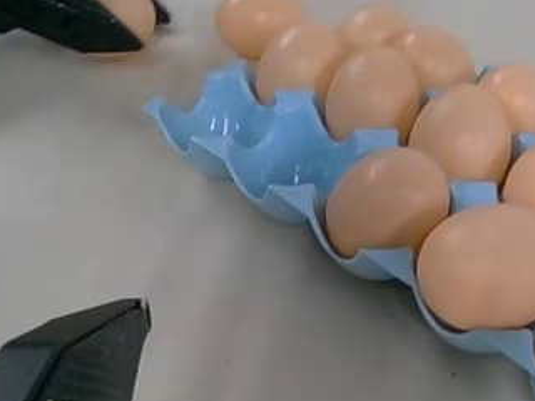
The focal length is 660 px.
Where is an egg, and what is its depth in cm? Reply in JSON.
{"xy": [494, 264], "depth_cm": 20.1}
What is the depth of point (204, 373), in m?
0.220
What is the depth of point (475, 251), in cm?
20.3
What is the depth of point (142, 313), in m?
0.099
